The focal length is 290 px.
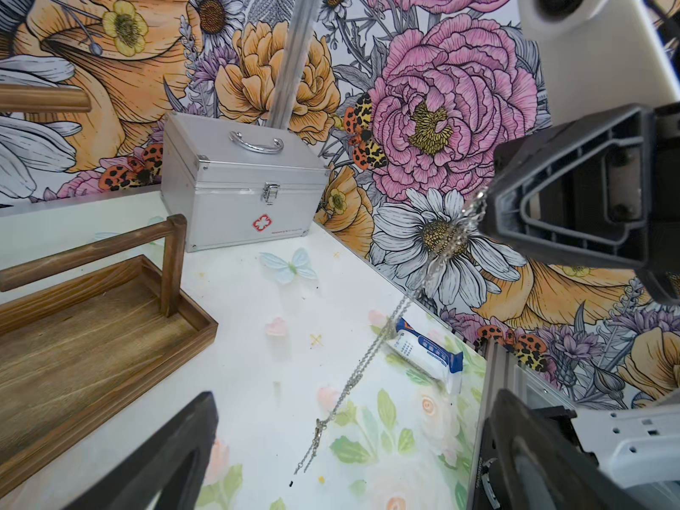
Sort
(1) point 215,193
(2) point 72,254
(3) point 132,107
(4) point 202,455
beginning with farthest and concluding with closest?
(3) point 132,107
(1) point 215,193
(2) point 72,254
(4) point 202,455

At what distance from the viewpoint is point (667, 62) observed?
119 millimetres

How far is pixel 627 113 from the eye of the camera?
10.8 cm

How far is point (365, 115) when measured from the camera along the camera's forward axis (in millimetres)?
650

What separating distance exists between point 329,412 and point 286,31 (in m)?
0.729

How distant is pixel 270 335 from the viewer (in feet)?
1.464

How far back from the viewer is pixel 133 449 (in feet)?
0.983

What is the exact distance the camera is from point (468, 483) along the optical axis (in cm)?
39.3

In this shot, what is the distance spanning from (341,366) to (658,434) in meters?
0.368

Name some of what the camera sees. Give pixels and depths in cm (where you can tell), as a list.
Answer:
- thin silver necklace (374, 349)
- silver metal case (242, 190): 48.2 cm

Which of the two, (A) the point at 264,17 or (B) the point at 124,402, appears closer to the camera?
(B) the point at 124,402

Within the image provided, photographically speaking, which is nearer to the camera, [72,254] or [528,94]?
[72,254]

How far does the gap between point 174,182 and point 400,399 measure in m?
0.497

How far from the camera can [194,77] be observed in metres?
0.554

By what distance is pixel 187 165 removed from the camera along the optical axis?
443 mm

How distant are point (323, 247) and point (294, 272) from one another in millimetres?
117

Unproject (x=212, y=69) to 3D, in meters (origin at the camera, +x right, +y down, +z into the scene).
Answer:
(-0.249, -0.342, 0.572)

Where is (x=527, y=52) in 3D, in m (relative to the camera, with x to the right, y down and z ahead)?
(0.324, -0.328, 0.464)
